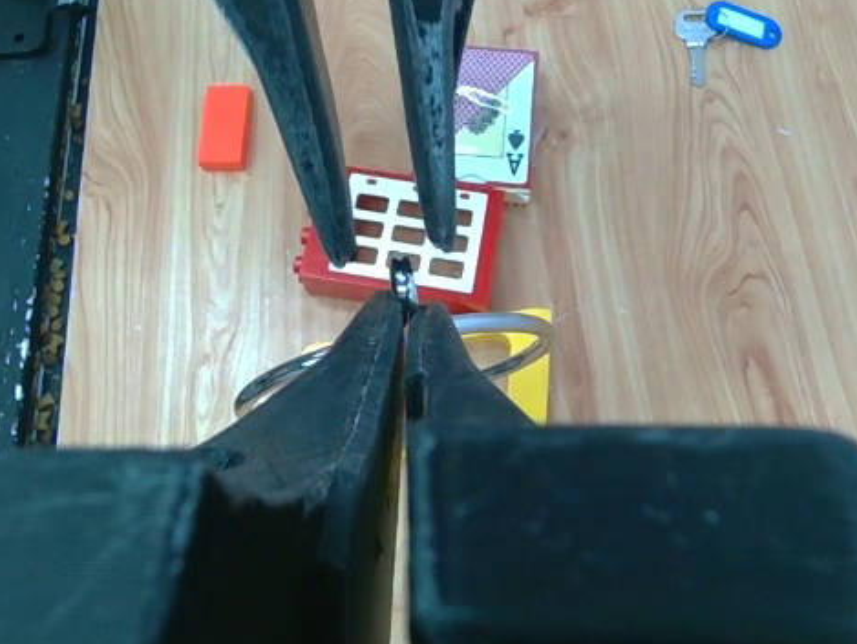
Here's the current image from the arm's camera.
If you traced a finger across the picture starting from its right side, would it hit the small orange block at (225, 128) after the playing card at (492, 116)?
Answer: yes
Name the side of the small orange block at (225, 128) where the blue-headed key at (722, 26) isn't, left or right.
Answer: left
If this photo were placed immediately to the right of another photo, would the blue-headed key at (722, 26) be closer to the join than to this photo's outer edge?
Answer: no
